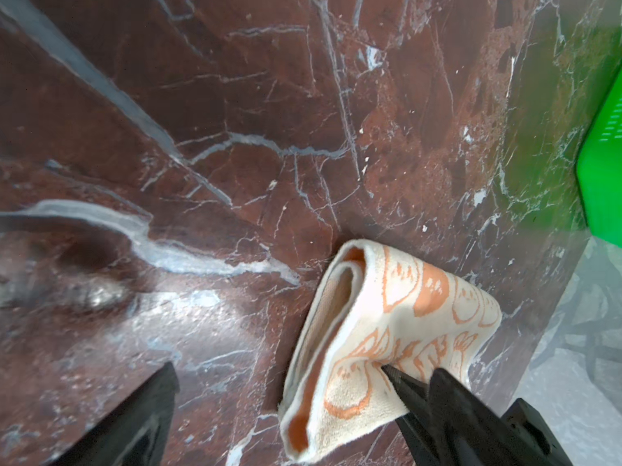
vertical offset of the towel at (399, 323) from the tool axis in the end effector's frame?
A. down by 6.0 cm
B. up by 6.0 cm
A
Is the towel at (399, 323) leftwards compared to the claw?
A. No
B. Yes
A
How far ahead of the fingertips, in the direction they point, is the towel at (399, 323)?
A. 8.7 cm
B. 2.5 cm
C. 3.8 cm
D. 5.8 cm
A
